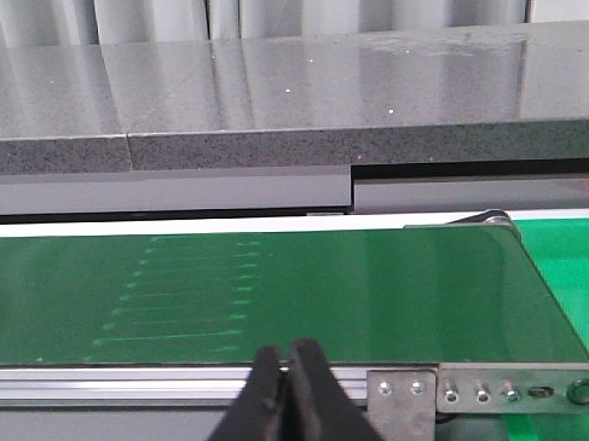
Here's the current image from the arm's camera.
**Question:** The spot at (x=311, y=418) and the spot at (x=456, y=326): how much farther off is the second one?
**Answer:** 23.4 cm

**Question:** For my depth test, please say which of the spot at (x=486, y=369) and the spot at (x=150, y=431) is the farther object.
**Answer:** the spot at (x=150, y=431)

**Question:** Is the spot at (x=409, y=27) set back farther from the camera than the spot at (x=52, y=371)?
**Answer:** yep

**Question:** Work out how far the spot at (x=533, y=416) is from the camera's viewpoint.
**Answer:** 34.8 cm

